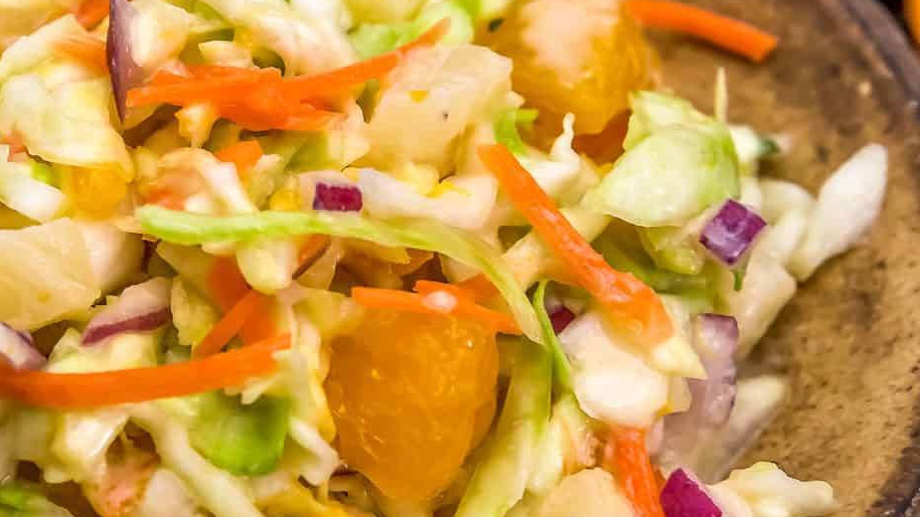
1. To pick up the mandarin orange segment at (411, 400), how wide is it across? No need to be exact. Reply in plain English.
Close to 2 cm.
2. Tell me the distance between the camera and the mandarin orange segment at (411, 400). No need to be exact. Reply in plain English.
Its depth is about 30 cm.
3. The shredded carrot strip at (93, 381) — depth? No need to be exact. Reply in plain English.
It's 30 cm away.
